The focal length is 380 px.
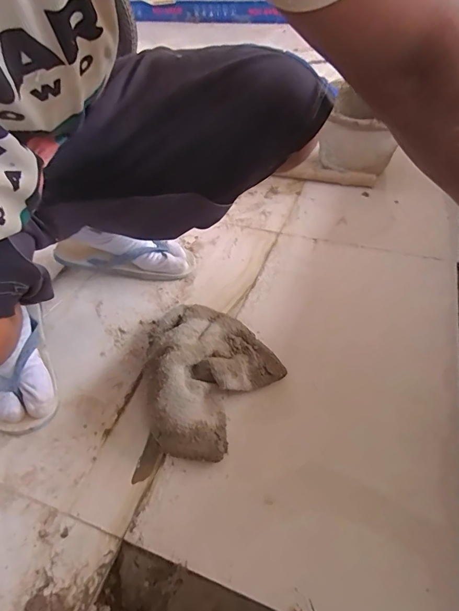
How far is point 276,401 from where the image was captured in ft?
2.767

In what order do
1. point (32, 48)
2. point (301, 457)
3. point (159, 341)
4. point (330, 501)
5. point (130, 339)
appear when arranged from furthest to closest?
point (301, 457) > point (330, 501) > point (130, 339) > point (159, 341) > point (32, 48)

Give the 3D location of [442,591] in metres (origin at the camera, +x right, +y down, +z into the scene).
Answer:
(0.296, 0.400, 0.531)

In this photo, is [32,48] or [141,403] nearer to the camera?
[32,48]

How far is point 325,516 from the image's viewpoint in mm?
683

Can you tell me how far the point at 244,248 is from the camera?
30.27 inches

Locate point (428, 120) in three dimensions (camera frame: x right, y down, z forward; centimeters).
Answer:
(13.5, -12.6, 25.9)

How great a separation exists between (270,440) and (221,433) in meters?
0.376

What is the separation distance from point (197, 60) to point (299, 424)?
0.678 metres

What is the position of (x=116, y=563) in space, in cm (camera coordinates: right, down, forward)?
(-11.7, 26.9, 39.6)

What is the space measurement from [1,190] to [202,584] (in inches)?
15.11

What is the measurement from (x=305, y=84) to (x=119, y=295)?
44.5cm

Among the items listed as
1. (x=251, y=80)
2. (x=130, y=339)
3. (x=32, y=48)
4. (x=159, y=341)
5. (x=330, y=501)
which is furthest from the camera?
(x=330, y=501)

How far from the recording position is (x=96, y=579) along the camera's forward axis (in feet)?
1.233

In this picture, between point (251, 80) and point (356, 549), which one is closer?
point (251, 80)

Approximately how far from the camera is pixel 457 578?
0.536 metres

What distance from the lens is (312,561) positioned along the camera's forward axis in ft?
2.045

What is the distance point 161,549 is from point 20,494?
0.180 metres

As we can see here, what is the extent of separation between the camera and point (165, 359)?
1.574ft

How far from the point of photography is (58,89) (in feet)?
0.794

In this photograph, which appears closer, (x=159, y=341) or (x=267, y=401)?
(x=159, y=341)

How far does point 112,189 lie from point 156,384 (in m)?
0.239

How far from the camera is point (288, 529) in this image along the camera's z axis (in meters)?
0.676
